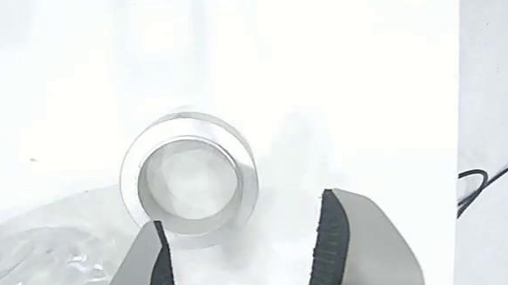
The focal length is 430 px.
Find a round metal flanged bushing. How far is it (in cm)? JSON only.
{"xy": [191, 128], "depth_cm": 15.4}
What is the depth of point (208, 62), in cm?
14.9
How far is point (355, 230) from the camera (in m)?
0.103
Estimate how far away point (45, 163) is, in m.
0.161
